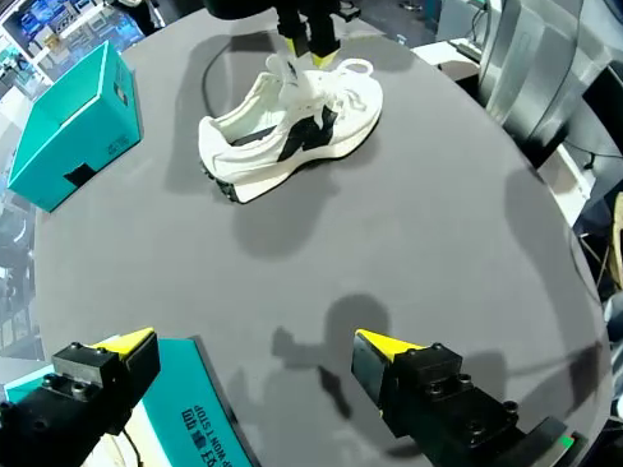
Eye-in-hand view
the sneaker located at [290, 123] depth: 30 cm
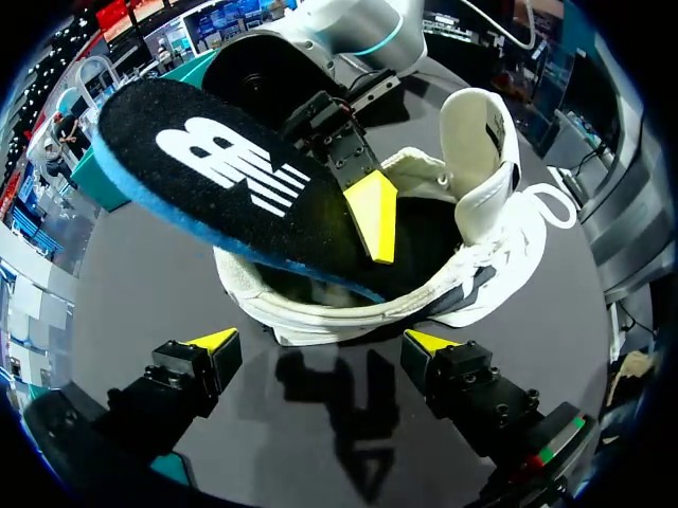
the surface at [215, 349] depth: 8 cm
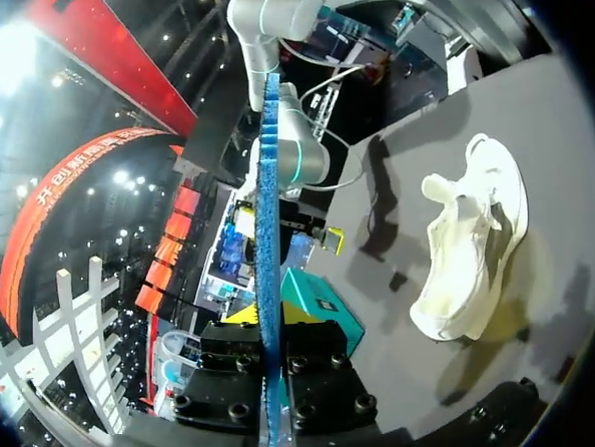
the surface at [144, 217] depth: 513 cm
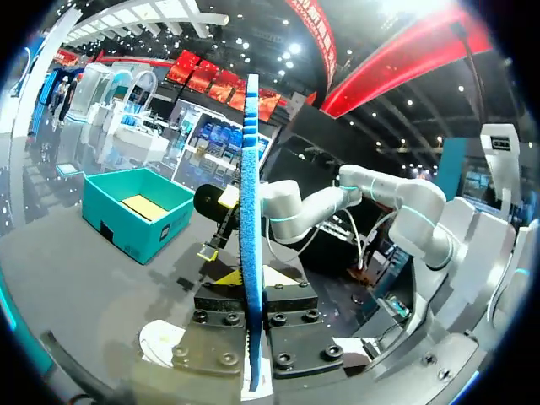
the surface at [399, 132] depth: 428 cm
